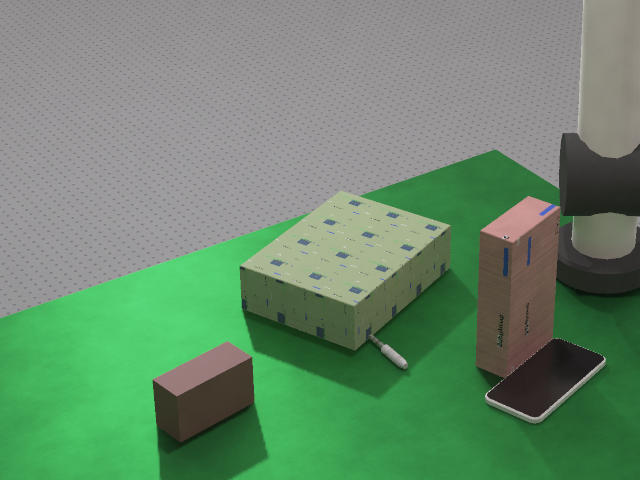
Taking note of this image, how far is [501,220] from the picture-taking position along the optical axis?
5.932 feet

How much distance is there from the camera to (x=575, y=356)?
6.172 feet

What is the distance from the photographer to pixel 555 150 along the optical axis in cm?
391.5

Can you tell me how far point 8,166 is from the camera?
12.811 ft

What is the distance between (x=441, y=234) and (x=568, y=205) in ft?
0.52

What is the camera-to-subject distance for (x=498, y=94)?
164.32 inches

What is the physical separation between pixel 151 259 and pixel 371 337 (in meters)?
1.67

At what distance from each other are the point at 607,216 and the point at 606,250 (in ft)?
0.15

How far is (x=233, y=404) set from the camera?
5.944 ft

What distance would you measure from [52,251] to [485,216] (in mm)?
1610

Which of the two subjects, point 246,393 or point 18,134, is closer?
point 246,393

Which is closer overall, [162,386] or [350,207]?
[162,386]

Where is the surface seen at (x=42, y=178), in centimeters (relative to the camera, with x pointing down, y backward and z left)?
(-14.1, -385.2, 63.7)

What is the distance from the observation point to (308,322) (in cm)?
193.7

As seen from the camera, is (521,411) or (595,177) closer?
(521,411)

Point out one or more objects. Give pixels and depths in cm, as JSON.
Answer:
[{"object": "phone", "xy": [545, 380], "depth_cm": 184.3}]

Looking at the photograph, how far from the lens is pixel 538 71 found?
4.28 metres

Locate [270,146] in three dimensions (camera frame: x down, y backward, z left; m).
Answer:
(-0.221, -3.962, 0.117)
